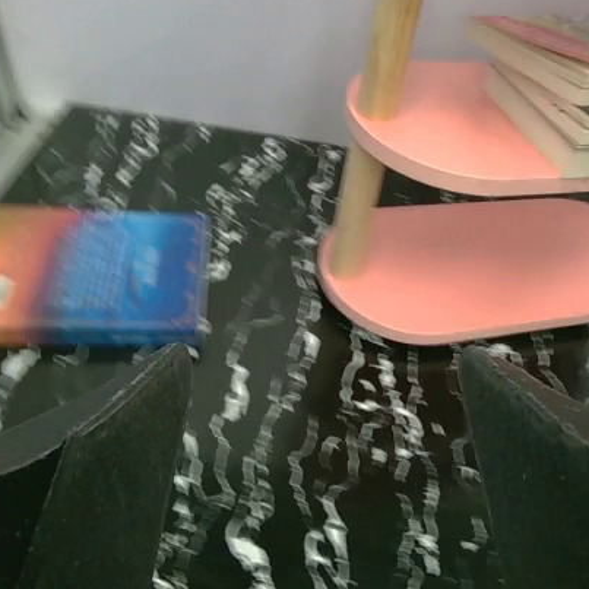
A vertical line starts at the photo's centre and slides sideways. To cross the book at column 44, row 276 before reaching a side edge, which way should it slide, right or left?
left

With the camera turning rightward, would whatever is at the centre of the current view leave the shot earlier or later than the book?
later

